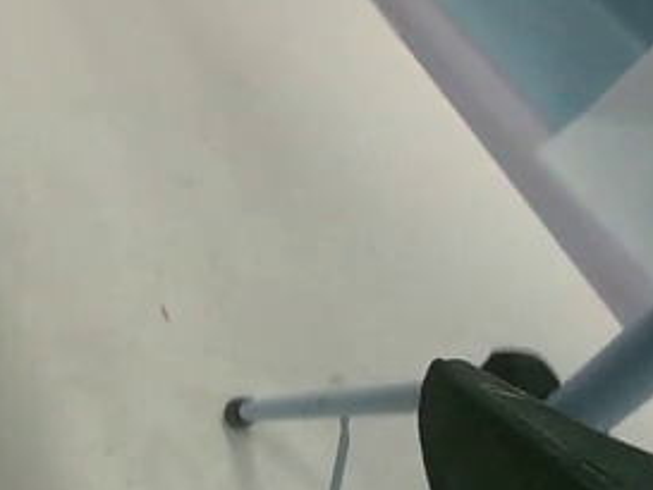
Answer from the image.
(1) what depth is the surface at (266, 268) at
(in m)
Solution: 0.70 meters
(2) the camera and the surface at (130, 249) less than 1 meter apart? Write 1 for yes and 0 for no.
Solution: 1
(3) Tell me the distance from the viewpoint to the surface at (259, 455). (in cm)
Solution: 61 centimeters
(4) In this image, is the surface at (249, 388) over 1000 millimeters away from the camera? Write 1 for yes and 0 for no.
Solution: 0
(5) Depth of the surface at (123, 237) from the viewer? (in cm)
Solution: 67 centimeters
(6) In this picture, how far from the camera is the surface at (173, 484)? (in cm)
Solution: 57 centimeters
